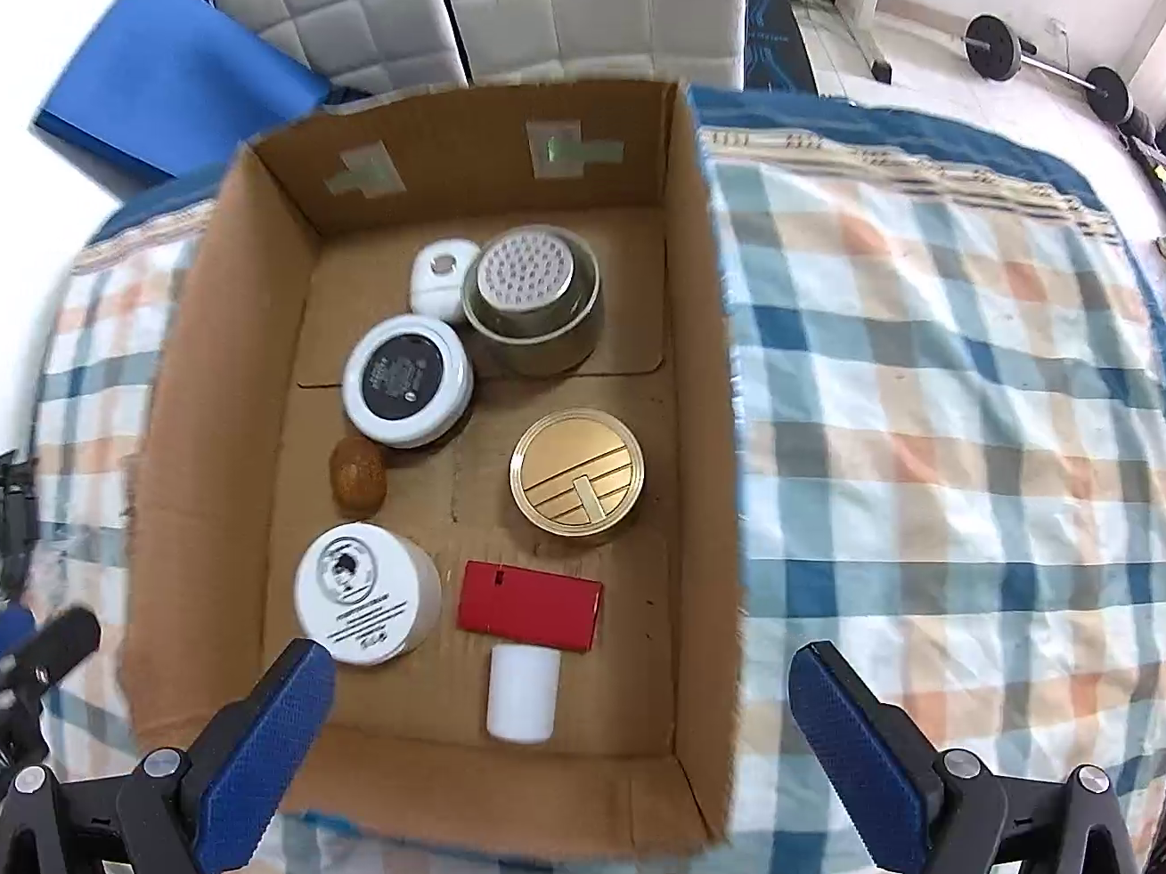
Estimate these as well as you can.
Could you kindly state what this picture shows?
The picture shows a gripper's view of an open cardboard box containing assorted small items, set on a cloth-covered surface.
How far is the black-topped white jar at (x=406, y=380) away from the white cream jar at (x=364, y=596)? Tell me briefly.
roughly 11.5cm
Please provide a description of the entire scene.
An open cardboard box holding several small objects, including round containers, a red rectangular item and a white cylinder, rests on a checked cloth. Two blue-padded gripper fingers extend into view from the bottom. A barbell lies on the pale floor in the background.
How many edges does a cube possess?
A cube possesses twelve edges.
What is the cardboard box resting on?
A checked cloth.
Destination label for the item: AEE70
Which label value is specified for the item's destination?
The specified destination label is AEE70.
